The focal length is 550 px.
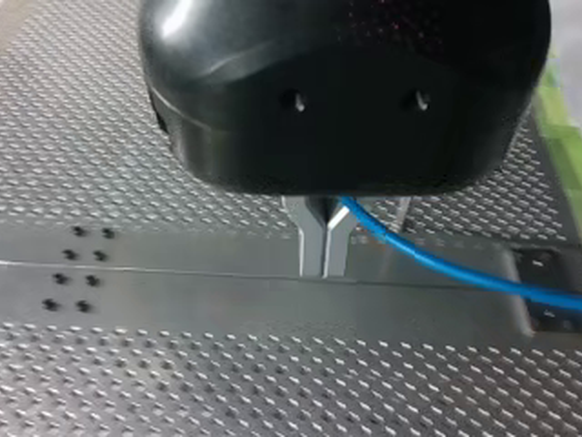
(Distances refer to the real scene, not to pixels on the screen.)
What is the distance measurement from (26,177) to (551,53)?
2.458 feet

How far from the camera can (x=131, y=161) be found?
2.122ft

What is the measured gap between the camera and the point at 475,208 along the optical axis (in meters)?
0.619

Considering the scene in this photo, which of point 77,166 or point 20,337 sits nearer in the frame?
point 20,337

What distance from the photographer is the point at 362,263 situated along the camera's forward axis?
1.843 feet

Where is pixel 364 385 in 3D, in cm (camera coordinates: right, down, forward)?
(6.4, 14.4, 47.6)

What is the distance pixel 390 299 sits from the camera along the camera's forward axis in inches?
21.01

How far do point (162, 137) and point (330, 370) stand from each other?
0.359 meters

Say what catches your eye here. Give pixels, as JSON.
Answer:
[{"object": "blue cable", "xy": [453, 274]}]

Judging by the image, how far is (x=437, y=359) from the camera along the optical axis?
1.625 ft

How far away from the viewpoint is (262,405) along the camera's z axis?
0.456 m

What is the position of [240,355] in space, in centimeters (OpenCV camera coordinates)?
(-4.4, 12.2, 48.5)

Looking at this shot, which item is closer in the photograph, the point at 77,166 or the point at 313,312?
the point at 313,312

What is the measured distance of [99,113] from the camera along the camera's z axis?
703mm

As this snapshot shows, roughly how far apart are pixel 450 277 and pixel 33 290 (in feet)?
1.329

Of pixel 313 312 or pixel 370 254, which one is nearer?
pixel 313 312

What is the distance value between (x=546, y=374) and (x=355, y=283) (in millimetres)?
186

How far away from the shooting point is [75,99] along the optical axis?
720 mm
